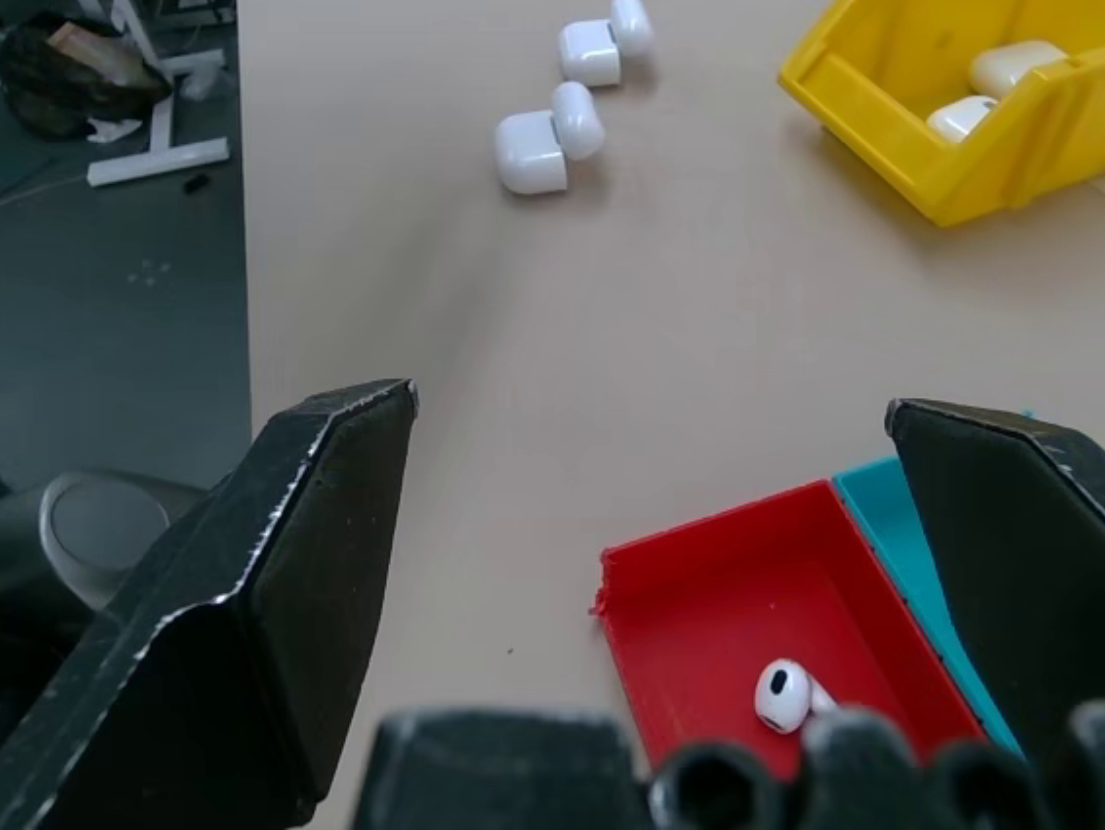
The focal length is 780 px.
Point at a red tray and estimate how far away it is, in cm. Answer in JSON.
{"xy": [756, 584], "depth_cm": 23.0}
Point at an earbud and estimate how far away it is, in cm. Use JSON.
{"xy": [791, 694], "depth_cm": 20.1}
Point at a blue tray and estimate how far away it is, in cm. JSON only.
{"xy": [873, 489], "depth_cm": 23.1}
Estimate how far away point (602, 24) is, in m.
0.43
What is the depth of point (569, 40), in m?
0.42
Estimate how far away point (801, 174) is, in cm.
36.9
